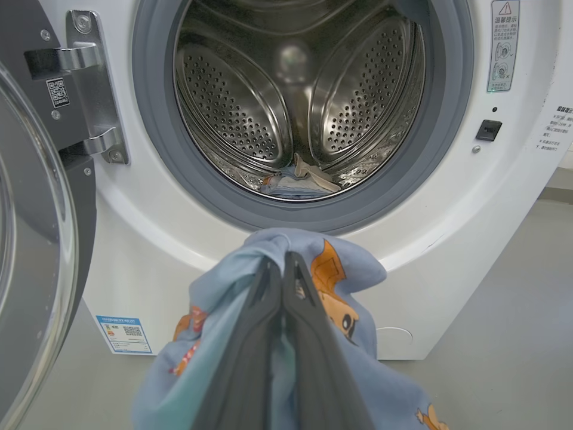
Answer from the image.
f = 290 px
the steel drum near (243, 101) distance from lens	626 mm
sensor-to-surface at (26, 70) distance	191 mm
distance from the steel drum near (243, 101) to the surface at (113, 296)	445 mm
range offset the surface at (481, 132) behind the surface at (3, 31)	141 mm
